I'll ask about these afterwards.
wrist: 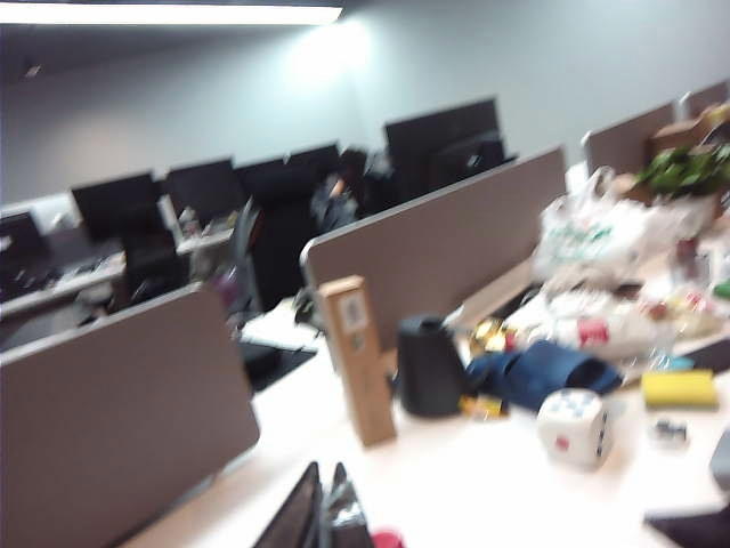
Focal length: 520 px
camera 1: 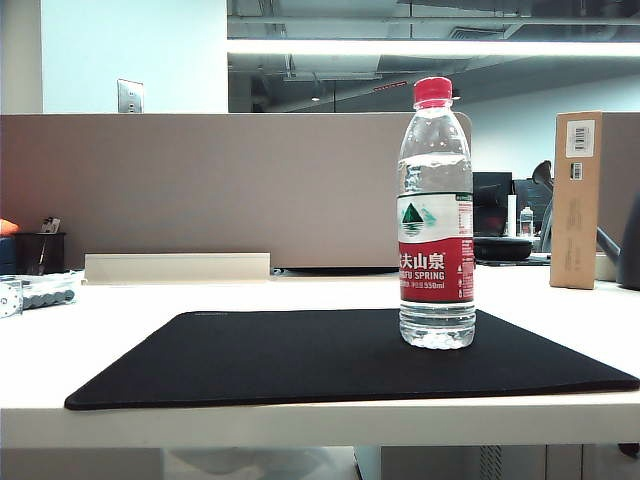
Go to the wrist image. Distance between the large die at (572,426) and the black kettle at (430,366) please 273 mm.
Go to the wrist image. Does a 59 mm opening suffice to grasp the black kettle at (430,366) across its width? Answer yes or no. No.
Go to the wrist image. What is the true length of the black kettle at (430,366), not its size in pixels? 185 mm.
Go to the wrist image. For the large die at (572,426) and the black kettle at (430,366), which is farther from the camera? The black kettle.
